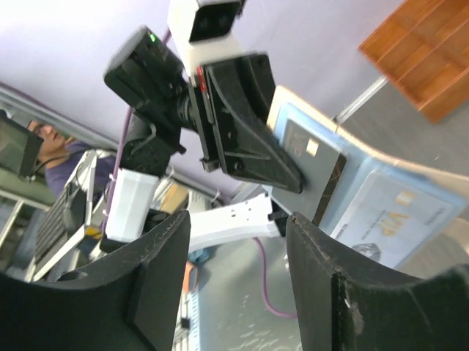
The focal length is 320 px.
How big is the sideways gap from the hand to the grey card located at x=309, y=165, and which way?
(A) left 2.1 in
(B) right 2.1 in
B
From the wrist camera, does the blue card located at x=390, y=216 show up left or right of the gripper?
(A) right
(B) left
A
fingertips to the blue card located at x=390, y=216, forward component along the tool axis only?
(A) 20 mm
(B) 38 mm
B
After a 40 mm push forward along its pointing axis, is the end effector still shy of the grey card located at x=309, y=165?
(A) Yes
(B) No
A
